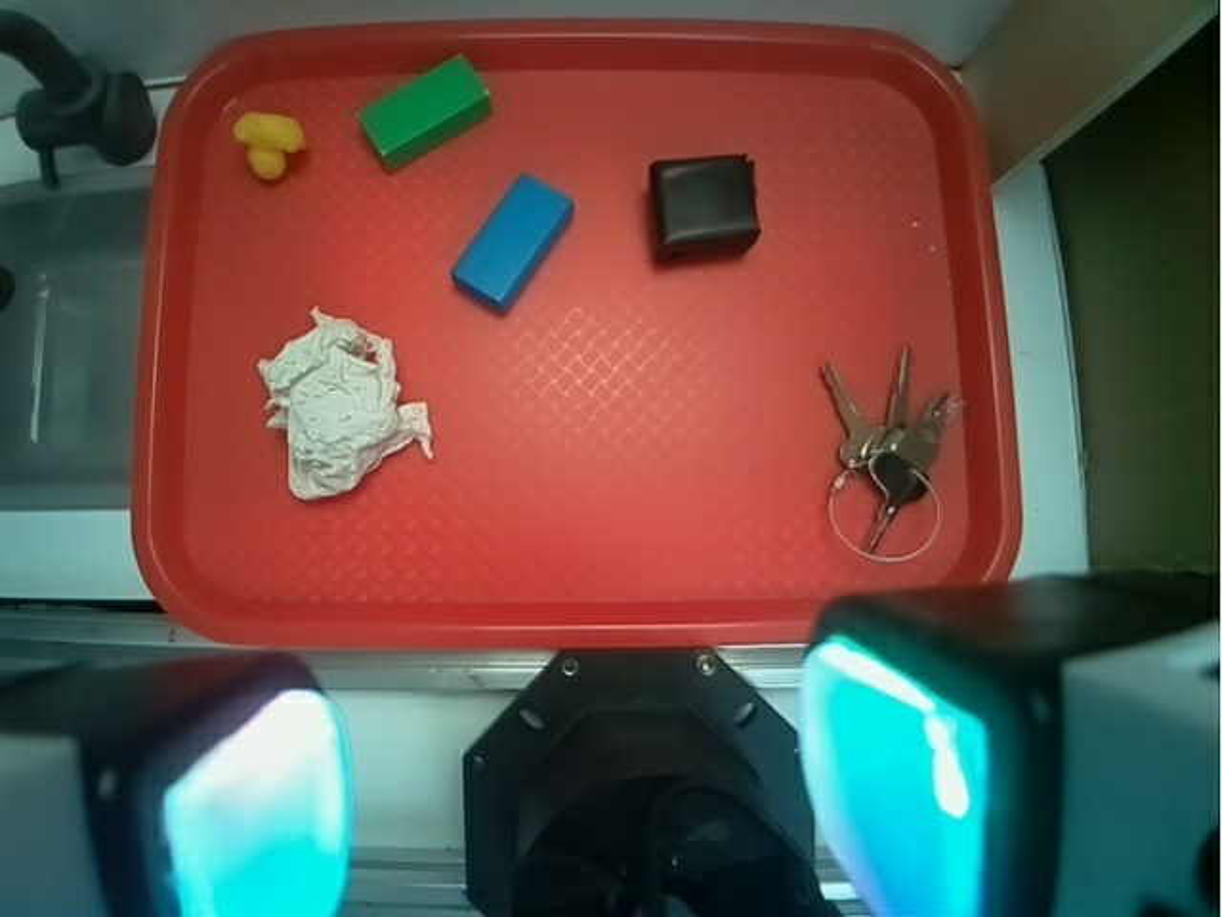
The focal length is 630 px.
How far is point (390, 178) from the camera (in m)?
0.305
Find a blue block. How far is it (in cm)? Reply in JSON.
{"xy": [510, 237], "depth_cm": 28.9}
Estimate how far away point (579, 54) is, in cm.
30.5
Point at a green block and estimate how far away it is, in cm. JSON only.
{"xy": [424, 107], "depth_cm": 29.3}
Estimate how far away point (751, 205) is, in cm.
28.4
